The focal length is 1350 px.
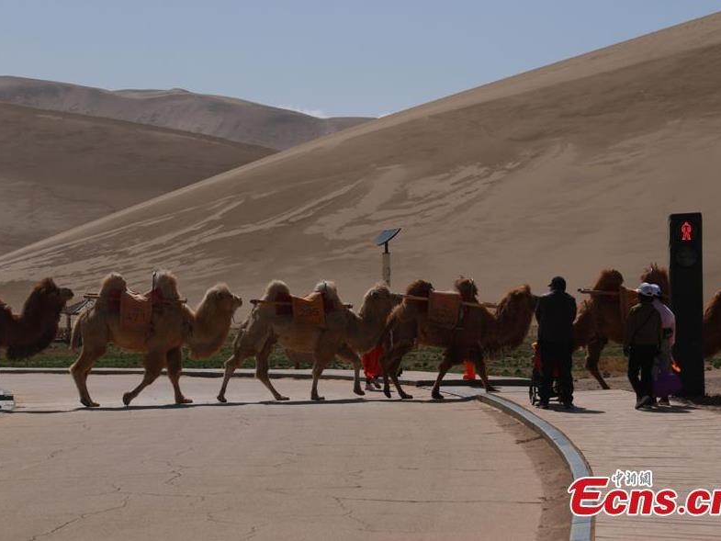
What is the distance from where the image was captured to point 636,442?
12.3 m

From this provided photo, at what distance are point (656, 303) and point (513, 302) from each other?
481cm

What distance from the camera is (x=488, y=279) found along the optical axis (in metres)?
61.9

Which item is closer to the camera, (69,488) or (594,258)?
(69,488)

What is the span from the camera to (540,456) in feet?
41.6

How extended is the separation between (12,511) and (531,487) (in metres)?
4.02

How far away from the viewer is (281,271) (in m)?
70.0

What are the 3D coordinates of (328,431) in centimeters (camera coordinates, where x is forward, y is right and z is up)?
(1504, -36, -178)

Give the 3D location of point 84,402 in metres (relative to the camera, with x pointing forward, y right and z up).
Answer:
(19.66, -4.01, -1.92)

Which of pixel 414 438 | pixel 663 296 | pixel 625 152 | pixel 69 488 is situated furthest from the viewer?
pixel 625 152

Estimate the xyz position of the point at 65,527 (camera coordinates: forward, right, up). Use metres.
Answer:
(9.27, -2.02, -1.76)

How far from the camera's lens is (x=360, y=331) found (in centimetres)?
2127

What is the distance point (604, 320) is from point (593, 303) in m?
0.31

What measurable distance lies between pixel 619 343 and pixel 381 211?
5411 centimetres

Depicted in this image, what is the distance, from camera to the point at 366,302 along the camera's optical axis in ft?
70.4

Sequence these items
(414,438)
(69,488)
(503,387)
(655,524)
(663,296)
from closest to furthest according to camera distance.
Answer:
(655,524)
(69,488)
(414,438)
(663,296)
(503,387)

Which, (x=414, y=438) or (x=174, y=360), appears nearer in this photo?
(x=414, y=438)

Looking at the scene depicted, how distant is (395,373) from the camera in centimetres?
2082

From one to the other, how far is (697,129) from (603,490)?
67.7 m

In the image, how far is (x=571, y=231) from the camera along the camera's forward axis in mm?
65990

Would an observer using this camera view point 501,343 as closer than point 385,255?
Yes

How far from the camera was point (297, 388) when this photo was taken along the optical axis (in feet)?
79.4

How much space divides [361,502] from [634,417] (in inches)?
213
